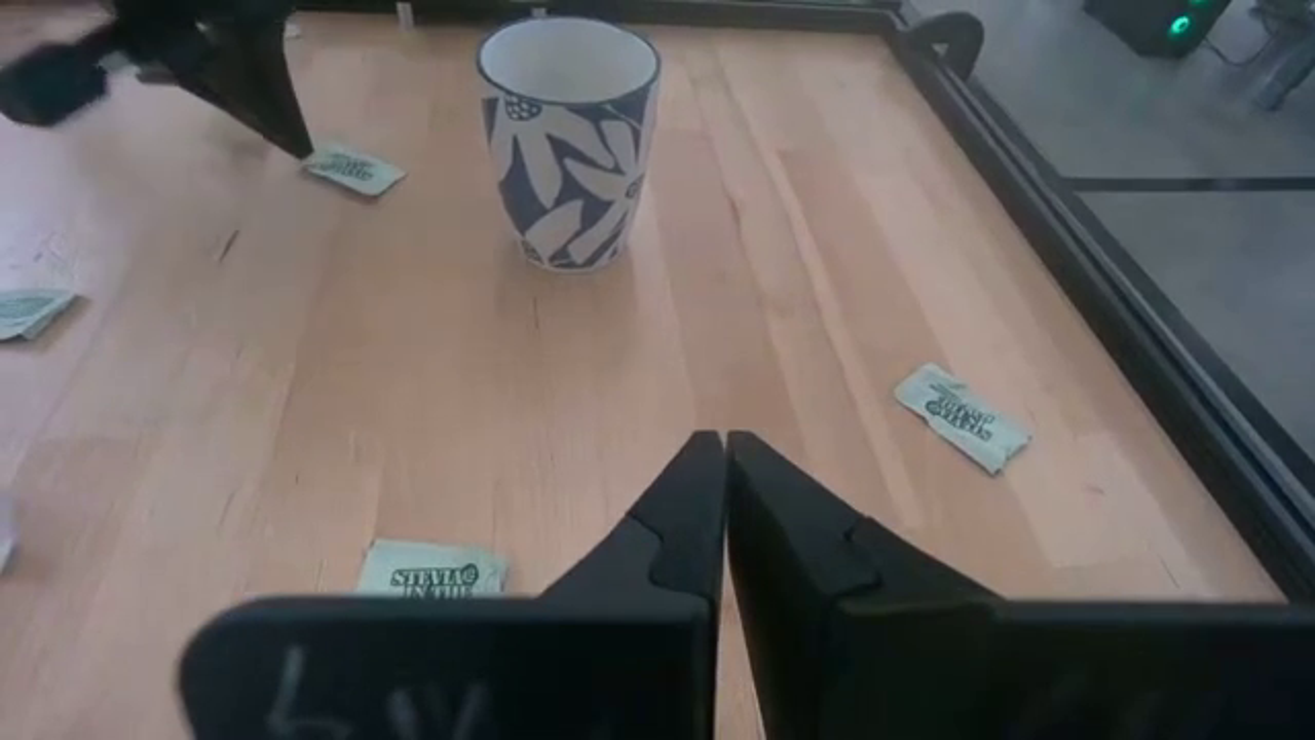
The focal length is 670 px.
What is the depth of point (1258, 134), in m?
2.570
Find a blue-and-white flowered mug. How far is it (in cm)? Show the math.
Position in the image: (568, 68)
Edges: (490, 143), (648, 143)
Apparent size = 648 - 490 = 158 px
Actual size: about 7.5 cm
Depth = focal length * actual size / apparent size = 670 * 7.5 / 158 = 31.8 cm
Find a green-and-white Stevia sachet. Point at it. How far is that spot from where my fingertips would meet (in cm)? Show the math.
Where the fingertips would meet: at (720, 483), depth: about 10.9 cm
Green-and-white Stevia sachet: at (933, 393), depth: about 34.1 cm
Ahead = object depth - fingertip depth = 34.1 - 10.9 = 23.2 cm
Right of the fingertips: about 13.2 cm
Down from the fingertips: about -0.6 cm
Total distance = sqrt(ahead^2 + right^2 + down^2) = sqrt(23.2^2 + 13.2^2 + (-0.6)^2) = 26.7 cm
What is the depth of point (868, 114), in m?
0.520
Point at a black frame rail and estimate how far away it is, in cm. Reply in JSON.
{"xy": [1254, 469], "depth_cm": 30.9}
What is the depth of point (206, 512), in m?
0.263
